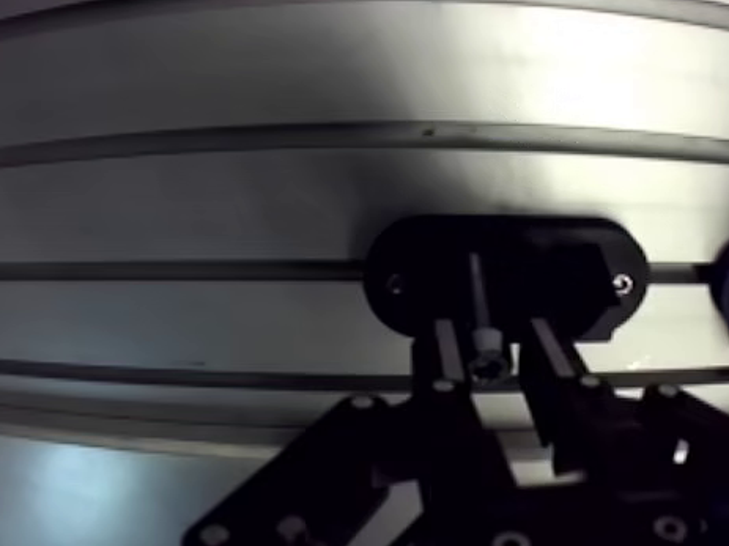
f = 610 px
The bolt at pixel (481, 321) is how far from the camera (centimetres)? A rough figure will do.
I'd estimate 18 centimetres.
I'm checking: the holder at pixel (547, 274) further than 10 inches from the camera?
No
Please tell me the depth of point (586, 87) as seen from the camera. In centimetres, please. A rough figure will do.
The depth is 19 centimetres.
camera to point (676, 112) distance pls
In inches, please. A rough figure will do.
It's 7 inches away.
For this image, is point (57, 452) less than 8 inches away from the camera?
No
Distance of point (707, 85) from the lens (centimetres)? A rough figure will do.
It's 18 centimetres away.
